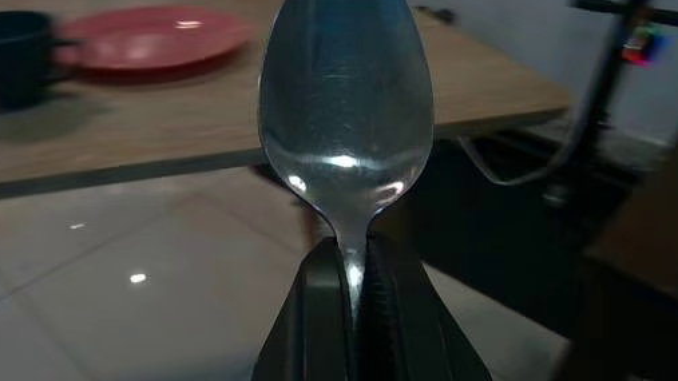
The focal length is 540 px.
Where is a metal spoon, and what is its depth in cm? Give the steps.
Location: (345, 75)
Opposite edges: (260, 134), (431, 134)
Size in pixels = 431 - 260 = 171 px
Real size ≈ 3.9 cm
Distance = focal length × real size / size in pixels = 540 × 3.9 / 171 = 12.3 cm
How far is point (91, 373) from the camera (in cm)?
101.5
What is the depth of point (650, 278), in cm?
34.4
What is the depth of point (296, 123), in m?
0.122
